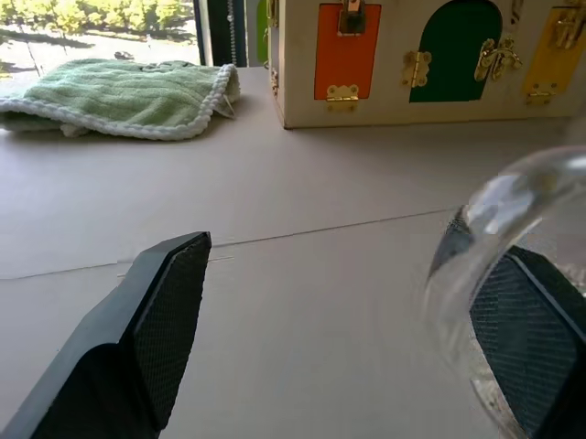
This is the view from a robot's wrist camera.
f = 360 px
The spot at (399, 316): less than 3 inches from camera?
nope

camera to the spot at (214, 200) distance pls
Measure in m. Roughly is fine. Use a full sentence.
Looking through the camera, the spot at (214, 200) is about 0.23 metres away.

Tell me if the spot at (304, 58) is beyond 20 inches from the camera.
nope

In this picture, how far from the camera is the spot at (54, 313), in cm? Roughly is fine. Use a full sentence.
The distance between the lens and the spot at (54, 313) is 15 centimetres.

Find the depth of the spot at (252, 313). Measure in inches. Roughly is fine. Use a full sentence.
The distance from the camera to the spot at (252, 313) is 6 inches.

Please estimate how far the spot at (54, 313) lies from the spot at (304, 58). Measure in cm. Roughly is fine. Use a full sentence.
The estimated distance from the spot at (304, 58) to the spot at (54, 313) is 25 centimetres.

